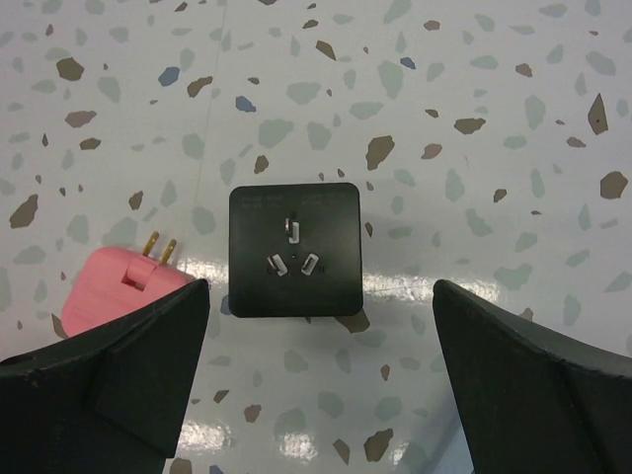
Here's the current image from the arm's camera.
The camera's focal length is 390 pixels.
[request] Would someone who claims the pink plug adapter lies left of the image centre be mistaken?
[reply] No.
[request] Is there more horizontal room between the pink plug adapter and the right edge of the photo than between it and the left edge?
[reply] Yes.
